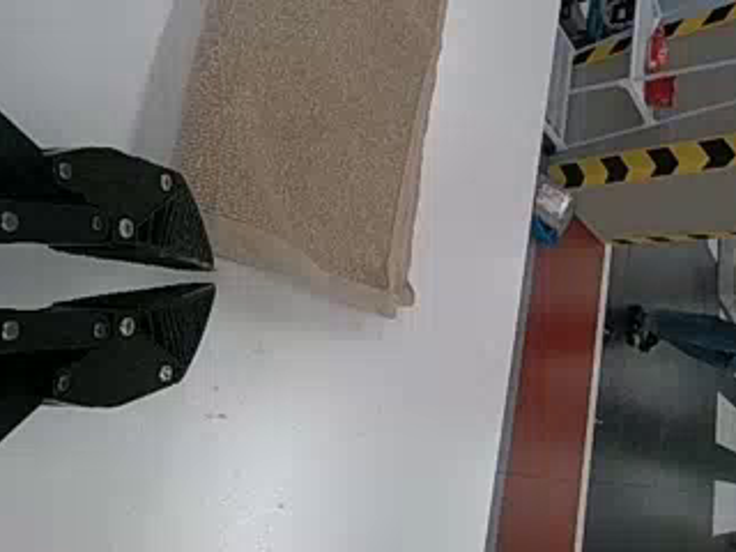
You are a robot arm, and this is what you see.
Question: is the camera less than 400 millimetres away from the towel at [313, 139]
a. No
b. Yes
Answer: b.

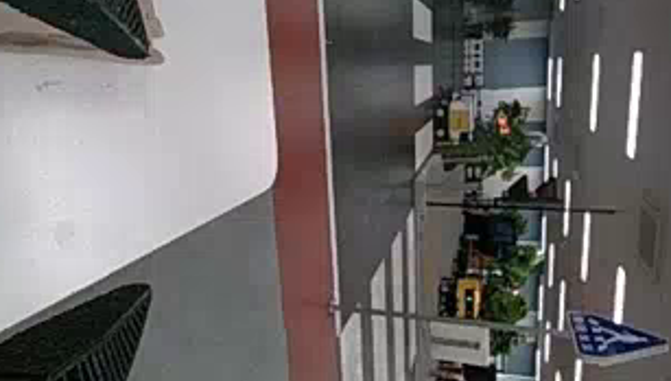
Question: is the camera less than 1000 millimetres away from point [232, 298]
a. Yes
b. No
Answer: b.

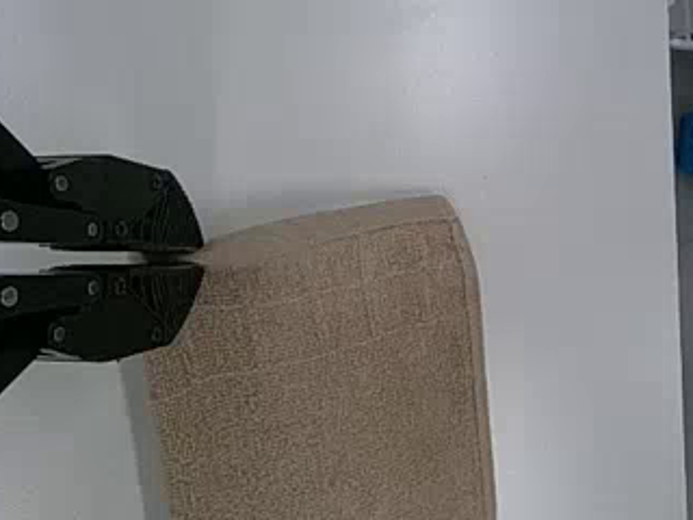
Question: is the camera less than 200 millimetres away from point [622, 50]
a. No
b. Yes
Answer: a.

